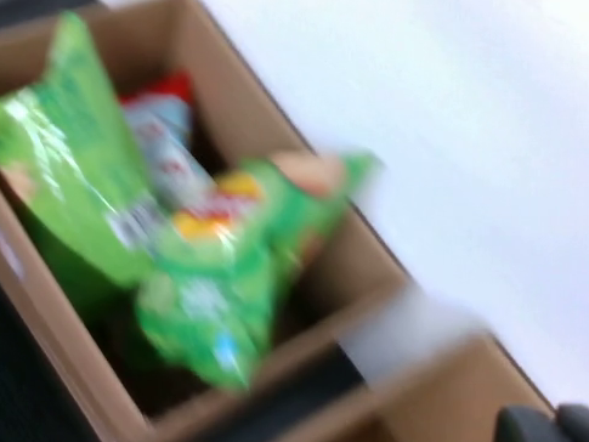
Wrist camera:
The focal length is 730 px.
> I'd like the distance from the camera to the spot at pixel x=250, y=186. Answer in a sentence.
The distance between the lens and the spot at pixel x=250, y=186 is 0.489 meters.
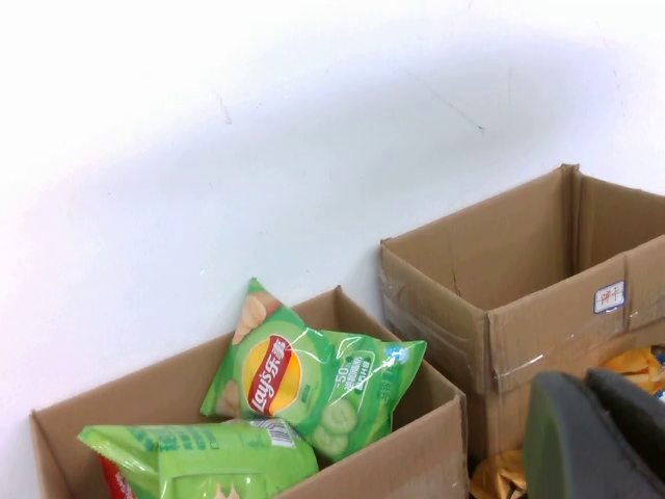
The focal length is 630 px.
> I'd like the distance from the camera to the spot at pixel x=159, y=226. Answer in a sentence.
The distance between the lens and the spot at pixel x=159, y=226 is 0.550 meters.
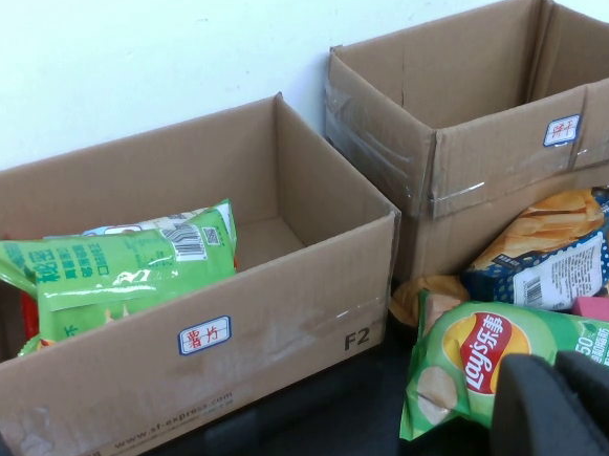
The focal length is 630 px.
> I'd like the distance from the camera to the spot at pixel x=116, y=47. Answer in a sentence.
The distance between the lens and the spot at pixel x=116, y=47 is 0.522 meters.
